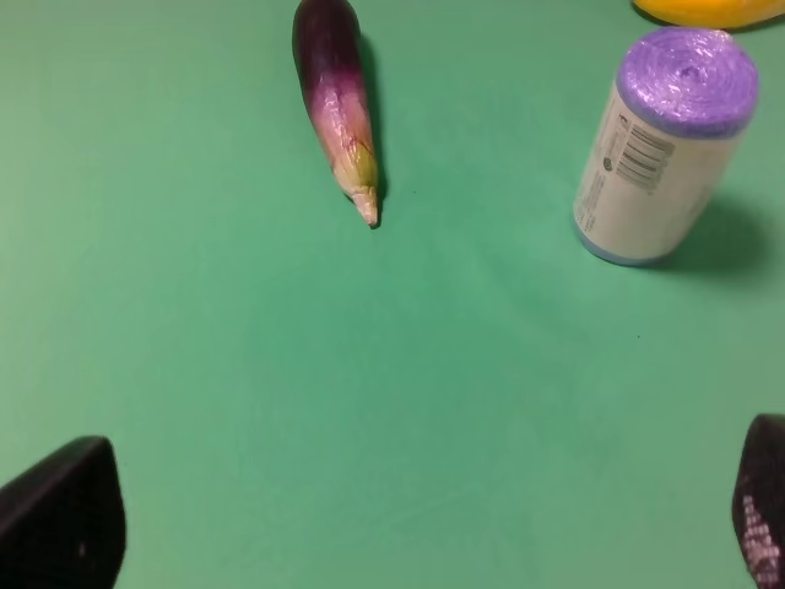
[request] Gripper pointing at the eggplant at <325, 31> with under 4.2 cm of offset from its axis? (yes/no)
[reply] No
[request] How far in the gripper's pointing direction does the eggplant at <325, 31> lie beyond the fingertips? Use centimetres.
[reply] About 37.7 cm
